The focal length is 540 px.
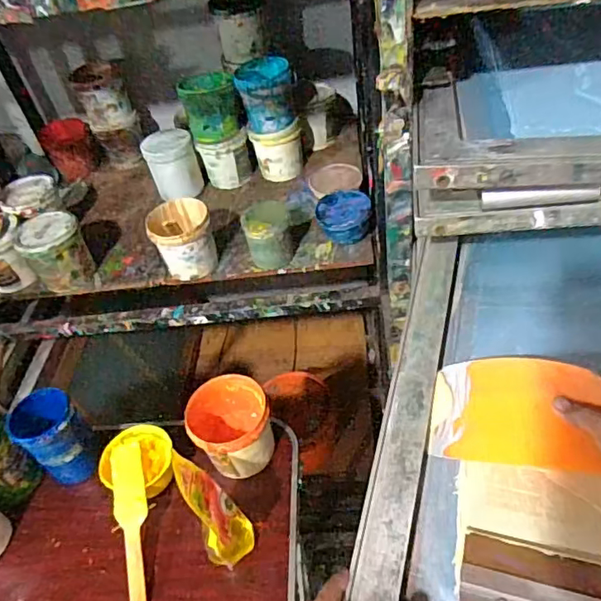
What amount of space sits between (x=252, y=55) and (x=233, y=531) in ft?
3.132

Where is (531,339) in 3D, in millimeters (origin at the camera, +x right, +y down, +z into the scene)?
(239, 41, 553)

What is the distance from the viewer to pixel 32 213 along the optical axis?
1.118 metres

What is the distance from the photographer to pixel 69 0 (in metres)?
0.638

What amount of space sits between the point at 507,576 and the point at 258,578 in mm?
454

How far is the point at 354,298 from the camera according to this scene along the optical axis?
1.025 metres

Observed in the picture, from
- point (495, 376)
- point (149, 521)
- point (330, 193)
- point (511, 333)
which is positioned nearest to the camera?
point (495, 376)

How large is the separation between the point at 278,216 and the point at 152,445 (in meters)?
0.466

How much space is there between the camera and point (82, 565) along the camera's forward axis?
81.3cm

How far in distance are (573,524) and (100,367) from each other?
4.028 feet

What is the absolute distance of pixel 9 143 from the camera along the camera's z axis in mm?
1471

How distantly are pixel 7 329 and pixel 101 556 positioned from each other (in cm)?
59.5

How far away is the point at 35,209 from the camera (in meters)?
1.128

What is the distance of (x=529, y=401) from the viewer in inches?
18.84

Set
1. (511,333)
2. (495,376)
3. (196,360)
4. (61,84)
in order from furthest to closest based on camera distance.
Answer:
1. (196,360)
2. (61,84)
3. (511,333)
4. (495,376)

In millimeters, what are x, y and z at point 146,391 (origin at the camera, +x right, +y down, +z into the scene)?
(-439, 259, 1533)

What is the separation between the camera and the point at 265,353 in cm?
176.5

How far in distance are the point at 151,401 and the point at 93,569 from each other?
762mm

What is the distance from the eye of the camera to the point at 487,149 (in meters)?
0.462

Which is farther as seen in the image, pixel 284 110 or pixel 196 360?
pixel 196 360

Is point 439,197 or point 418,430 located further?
point 439,197

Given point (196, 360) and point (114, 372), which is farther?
point (196, 360)

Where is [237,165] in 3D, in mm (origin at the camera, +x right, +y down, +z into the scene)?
(-148, -318, 1268)
